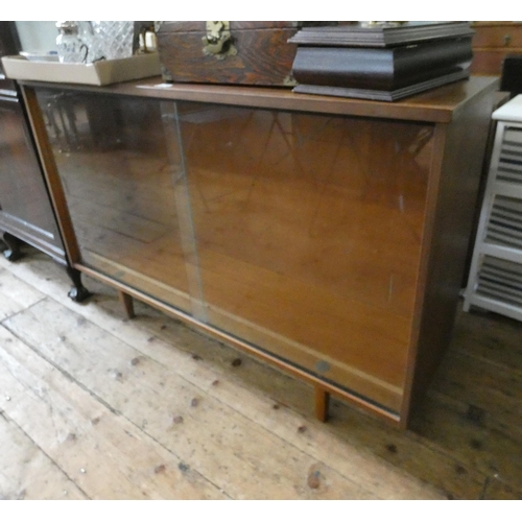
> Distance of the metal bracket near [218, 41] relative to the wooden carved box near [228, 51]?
~0.1 ft.
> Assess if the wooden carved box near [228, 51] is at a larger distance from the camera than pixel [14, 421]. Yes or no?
No.
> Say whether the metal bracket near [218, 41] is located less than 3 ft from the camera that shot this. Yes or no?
No.
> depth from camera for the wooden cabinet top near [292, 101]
~5.1 ft.
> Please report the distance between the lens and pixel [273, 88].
~5.4 ft.
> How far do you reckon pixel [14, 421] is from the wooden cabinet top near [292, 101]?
~4.1 ft.
